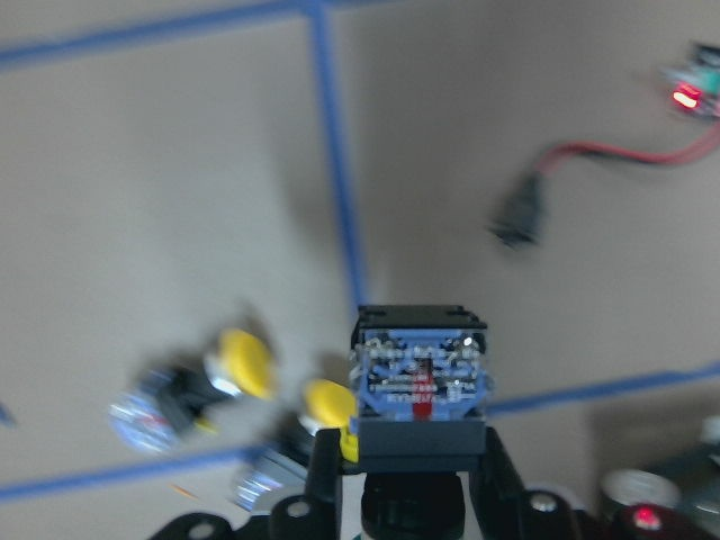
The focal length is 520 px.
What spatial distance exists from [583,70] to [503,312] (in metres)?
0.133

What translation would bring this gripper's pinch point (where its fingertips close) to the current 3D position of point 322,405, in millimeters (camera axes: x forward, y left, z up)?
(109, 33, -11)

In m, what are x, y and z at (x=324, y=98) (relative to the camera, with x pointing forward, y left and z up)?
(0.263, 0.019, 0.088)

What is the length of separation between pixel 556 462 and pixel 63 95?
339 millimetres

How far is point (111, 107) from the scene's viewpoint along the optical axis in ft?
0.850

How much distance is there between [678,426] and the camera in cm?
31.5

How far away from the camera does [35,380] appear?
0.946ft

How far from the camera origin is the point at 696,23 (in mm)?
264

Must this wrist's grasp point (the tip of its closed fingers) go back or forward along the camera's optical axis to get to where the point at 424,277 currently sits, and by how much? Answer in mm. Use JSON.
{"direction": "forward", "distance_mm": 126}

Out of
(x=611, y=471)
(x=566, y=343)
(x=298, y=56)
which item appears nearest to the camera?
(x=298, y=56)

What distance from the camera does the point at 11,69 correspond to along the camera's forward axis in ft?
0.830

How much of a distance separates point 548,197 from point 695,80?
0.305ft

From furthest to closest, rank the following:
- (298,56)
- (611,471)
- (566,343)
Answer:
(611,471) > (566,343) > (298,56)

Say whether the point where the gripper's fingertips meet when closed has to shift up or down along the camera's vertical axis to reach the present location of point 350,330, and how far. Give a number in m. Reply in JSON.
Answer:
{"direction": "up", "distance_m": 0.025}

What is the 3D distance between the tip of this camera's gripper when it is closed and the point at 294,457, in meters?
0.134

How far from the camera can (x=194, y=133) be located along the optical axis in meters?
0.264

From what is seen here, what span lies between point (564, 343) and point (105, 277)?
0.256m

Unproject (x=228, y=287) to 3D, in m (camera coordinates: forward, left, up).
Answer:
(0.282, 0.073, -0.008)

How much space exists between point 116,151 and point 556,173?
0.748 feet

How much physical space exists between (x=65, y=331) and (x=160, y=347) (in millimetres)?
51

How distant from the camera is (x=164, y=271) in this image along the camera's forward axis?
279mm

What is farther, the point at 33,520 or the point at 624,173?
the point at 33,520

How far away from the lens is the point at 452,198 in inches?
10.93

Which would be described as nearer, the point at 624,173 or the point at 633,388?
the point at 624,173

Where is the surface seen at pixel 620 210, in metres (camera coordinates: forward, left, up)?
(0.284, -0.140, 0.033)

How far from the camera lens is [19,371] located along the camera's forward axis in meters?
0.287

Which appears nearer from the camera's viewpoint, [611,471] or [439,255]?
[439,255]
